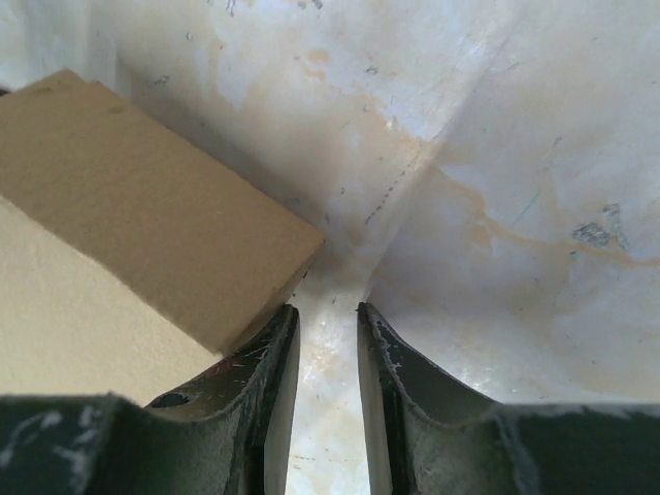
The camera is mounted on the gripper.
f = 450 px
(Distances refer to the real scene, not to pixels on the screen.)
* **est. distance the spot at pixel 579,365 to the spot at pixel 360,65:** 10.1cm.
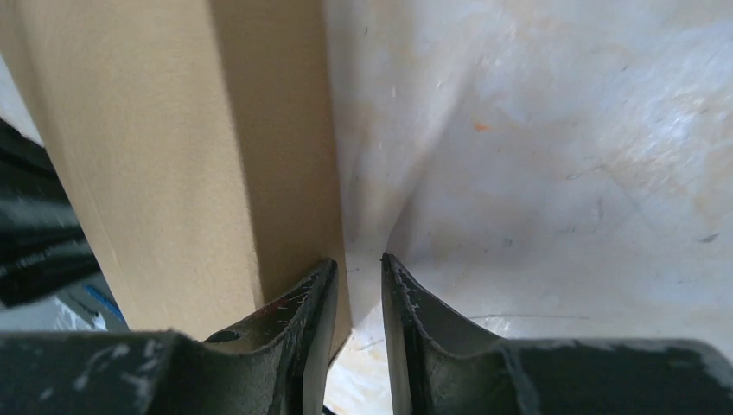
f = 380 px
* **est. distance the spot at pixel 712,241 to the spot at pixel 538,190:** 4.4cm.
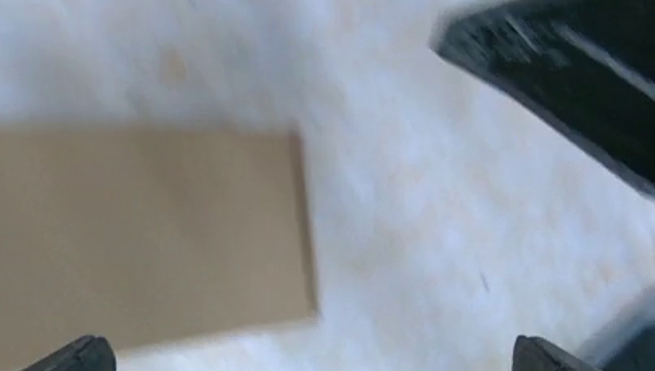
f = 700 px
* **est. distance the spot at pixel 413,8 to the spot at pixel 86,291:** 28.1cm.
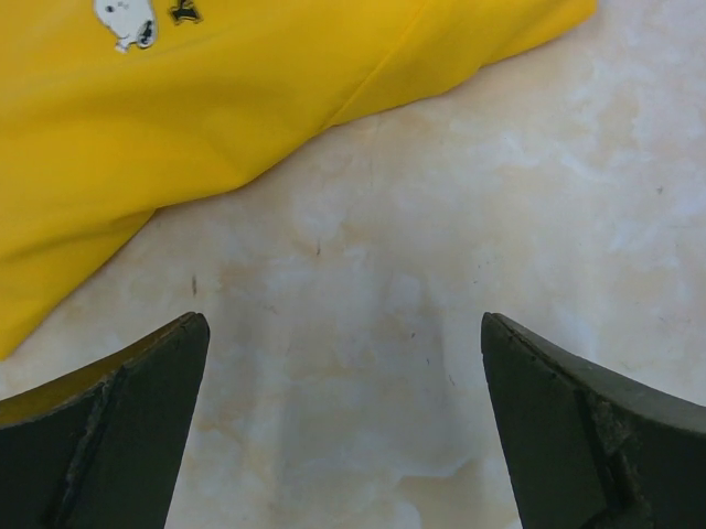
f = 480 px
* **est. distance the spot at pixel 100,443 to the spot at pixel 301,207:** 13.8cm.
